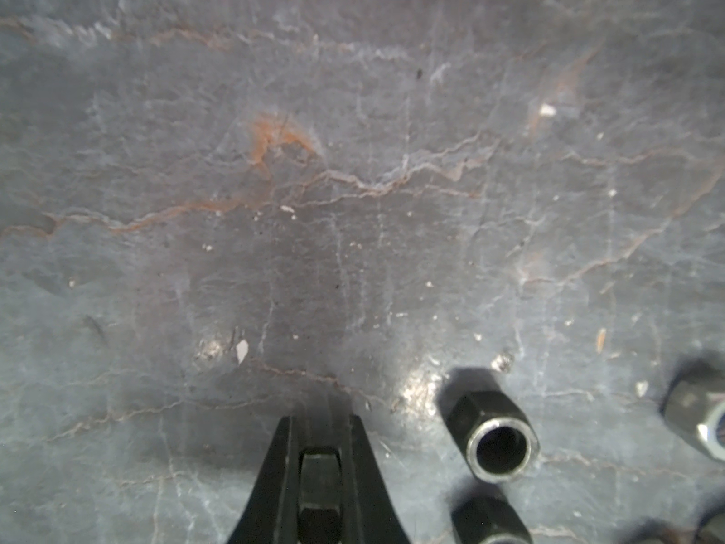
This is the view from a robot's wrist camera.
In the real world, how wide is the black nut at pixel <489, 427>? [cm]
2.0 centimetres
